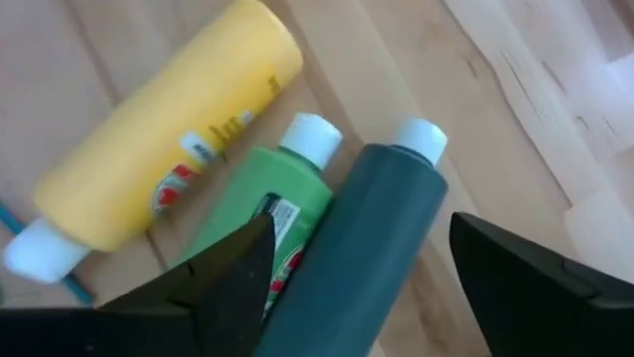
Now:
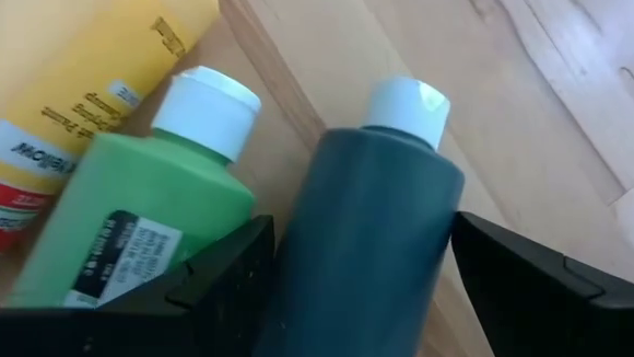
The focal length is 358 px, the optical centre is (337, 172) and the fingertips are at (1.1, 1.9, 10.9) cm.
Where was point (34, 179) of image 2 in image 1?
[197, 164]
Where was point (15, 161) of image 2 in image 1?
[192, 154]
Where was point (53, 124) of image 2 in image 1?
[212, 134]
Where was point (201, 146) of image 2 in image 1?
[303, 157]
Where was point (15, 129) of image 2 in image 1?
[196, 136]
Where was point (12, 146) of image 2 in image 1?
[192, 145]
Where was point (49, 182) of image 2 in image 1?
[202, 166]
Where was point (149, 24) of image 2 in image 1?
[267, 80]
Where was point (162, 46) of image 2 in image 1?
[270, 91]
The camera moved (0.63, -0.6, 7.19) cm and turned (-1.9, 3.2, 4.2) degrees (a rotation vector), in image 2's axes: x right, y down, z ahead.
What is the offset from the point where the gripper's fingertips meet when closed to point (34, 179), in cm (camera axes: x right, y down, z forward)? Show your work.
In image 1: (197, 164)
Lens distortion: small
Corrected for the turn = (197, 164) rotated by (1.9, -3.2, -4.2) degrees = (173, 163)
Disparity in x = 173 - 34 = 139 px
Pixels from centre = 173 - 337 = -164 px
Depth = (focal length · move right - pixels from centre · move ahead) / disparity = (358 · 0.63 - (-164) · 7.19) / 139 = (225.54 - (-1179.16)) / 139 = 1404.7 / 139 = 10.1 cm
Right of the camera ≈ -8.7 cm
Down from the camera ≈ 0.2 cm
From the fingertips = (right, down, depth) - fingertips = (-8.7, 0.2, 10.1) - (1.1, 1.9, 10.9) = (-9.8, -1.7, -0.8) cm
Between the fingers? no
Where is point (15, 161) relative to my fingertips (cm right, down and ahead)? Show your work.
In image 1: (192, 154)
Lens distortion: small
Corrected for the turn = (192, 154) rotated by (1.9, -3.2, -4.2) degrees = (166, 153)
Disparity in x = 166 - 15 = 151 px
Pixels from centre = 166 - 337 = -171 px
Depth = (focal length · move right - pixels from centre · move ahead) / disparity = (358 · 0.63 - (-171) · 7.19) / 151 = (225.54 - (-1229.49)) / 151 = 1455.03 / 151 = 9.6 cm
Right of the camera = (x - centre x) · depth / focal length = (15 - 337) · 9.6 / 358 = -8.6 cm
Down from the camera = (y - centre y) · depth / focal length = (161 - 172) · 9.6 / 358 = -0.3 cm
From the fingertips = (right, down, depth) - fingertips = (-8.6, -0.3, 9.6) - (1.1, 1.9, 10.9) = (-9.7, -2.2, -1.3) cm
Between the fingers? no
